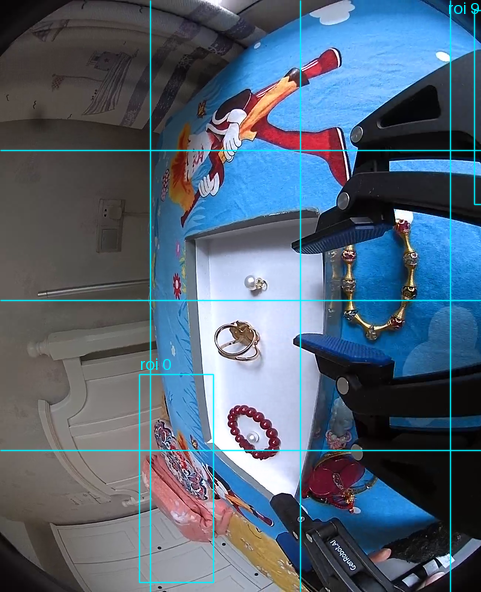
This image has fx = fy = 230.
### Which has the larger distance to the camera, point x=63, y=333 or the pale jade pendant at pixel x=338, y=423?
point x=63, y=333

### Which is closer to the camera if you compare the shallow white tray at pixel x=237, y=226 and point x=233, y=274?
shallow white tray at pixel x=237, y=226

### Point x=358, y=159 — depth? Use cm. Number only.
7.0

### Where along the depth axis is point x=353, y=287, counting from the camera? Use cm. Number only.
13.7

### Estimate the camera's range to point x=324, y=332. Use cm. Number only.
13.2

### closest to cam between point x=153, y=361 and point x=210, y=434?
point x=210, y=434

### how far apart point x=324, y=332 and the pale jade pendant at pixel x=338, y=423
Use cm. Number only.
7.8

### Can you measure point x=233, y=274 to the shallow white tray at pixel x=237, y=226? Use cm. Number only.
6.0

